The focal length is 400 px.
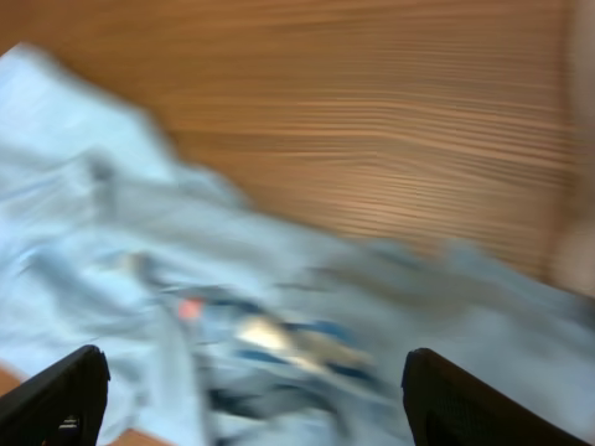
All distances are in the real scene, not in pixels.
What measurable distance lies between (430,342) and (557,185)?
0.116 metres

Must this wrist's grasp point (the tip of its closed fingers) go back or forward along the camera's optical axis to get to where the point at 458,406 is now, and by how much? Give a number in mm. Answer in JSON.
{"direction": "back", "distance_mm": 20}

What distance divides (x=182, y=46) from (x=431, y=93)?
0.625ft

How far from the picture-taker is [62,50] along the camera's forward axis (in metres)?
0.338

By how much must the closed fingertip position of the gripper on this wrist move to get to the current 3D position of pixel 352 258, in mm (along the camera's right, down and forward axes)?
(45, -12, 172)

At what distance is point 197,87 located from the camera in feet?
0.996

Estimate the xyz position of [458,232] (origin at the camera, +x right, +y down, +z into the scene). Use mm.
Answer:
(96, 6, 254)

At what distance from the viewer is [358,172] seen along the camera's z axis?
271 millimetres

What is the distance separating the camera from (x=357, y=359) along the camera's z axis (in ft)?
0.851

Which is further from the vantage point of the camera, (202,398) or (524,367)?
(202,398)

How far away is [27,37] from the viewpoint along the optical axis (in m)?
0.349

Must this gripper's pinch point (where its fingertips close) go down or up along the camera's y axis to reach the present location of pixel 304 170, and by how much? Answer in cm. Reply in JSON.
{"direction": "up", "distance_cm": 7.1}

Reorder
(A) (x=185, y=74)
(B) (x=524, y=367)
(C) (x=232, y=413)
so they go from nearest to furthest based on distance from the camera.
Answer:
(B) (x=524, y=367)
(C) (x=232, y=413)
(A) (x=185, y=74)

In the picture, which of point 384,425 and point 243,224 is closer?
point 384,425

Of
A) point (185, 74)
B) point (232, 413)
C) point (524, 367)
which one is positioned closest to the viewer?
point (524, 367)

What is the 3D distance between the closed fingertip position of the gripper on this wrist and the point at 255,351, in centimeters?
18.8

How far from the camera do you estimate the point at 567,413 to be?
234 mm

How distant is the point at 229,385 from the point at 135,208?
151 millimetres

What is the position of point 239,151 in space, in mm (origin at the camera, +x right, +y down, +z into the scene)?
(-43, -52, 291)

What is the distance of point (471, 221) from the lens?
25.4 centimetres

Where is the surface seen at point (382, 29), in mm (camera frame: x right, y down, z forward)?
(56, -131, 277)

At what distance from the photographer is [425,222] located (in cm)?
25.9

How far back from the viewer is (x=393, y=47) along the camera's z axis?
0.274m

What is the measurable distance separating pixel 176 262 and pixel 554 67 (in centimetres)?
27.3

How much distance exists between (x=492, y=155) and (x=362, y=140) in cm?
7.8

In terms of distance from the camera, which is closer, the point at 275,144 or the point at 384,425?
the point at 384,425

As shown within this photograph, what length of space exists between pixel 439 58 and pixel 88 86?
0.908ft
